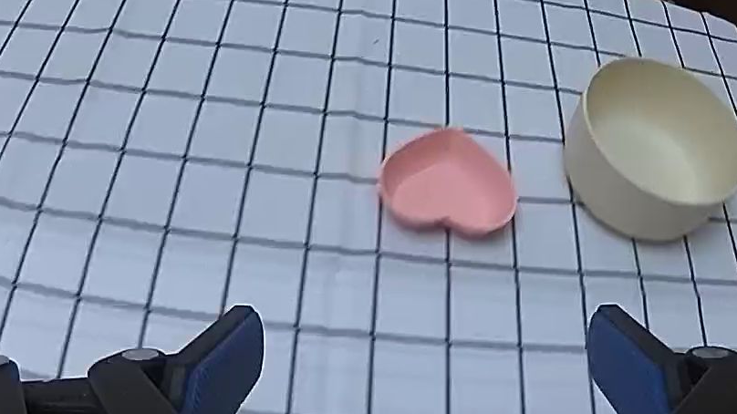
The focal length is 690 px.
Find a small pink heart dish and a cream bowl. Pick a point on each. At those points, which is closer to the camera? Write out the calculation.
Small pink heart dish: pixel (436, 178), depth ≈ 39.9 cm
Cream bowl: pixel (654, 145), depth ≈ 45.3 cm
Depths: 39.9 < 45.3
Answer: small pink heart dish
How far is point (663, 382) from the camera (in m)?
0.10
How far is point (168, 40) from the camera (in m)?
0.43
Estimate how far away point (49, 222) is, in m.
0.34
